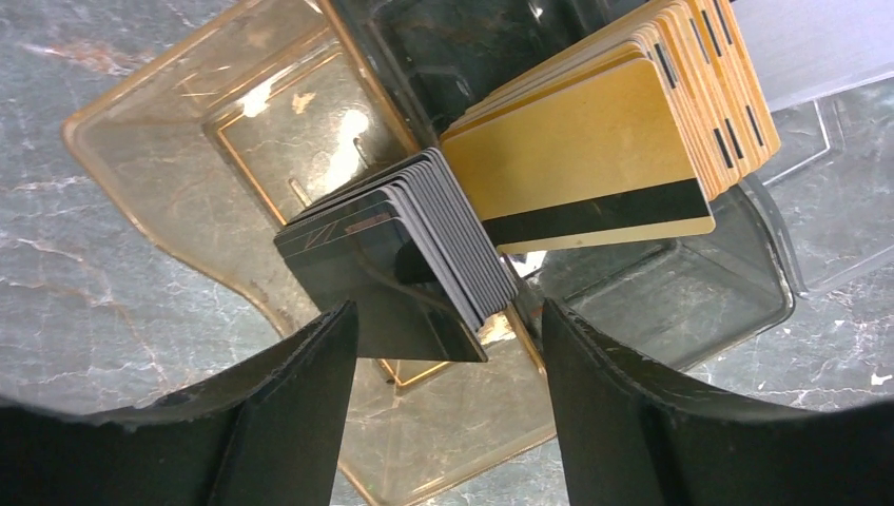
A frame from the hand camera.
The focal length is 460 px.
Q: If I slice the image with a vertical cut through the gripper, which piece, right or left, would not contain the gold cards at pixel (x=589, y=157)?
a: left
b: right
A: a: left
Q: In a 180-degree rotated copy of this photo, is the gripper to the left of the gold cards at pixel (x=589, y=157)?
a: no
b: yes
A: a: no
